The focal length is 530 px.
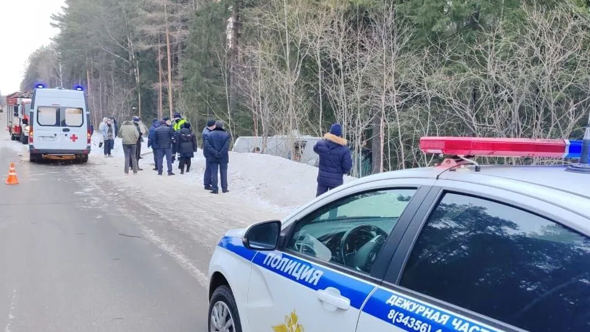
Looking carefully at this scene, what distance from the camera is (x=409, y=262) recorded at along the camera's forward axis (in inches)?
87.5

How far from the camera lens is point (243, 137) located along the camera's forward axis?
2300 cm

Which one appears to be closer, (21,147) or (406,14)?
(406,14)

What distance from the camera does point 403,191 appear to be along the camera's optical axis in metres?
2.45

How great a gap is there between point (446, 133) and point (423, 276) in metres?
18.0

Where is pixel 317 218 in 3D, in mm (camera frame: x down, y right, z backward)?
(305, 133, -3078)

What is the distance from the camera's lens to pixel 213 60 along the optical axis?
3320 centimetres

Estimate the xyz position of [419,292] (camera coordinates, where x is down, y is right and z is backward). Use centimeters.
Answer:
(51, 50, -212)

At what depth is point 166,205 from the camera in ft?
37.1

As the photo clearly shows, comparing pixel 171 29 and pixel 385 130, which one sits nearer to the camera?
pixel 385 130

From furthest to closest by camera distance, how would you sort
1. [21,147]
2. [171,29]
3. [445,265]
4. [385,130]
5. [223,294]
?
[171,29]
[21,147]
[385,130]
[223,294]
[445,265]

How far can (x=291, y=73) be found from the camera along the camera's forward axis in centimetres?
2029

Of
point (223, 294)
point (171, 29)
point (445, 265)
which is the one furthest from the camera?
point (171, 29)

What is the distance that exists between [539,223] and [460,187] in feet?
1.28

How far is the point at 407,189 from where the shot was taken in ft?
7.97

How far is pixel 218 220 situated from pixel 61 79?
247 feet

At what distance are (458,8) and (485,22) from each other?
1210mm

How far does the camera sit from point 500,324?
179cm

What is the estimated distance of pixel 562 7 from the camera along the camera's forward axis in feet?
45.7

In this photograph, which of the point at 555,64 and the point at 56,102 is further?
the point at 56,102

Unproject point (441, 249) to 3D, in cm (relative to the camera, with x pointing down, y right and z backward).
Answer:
(34, 59, -214)

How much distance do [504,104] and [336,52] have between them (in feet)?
20.9

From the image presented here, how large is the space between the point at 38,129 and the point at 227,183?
901 cm
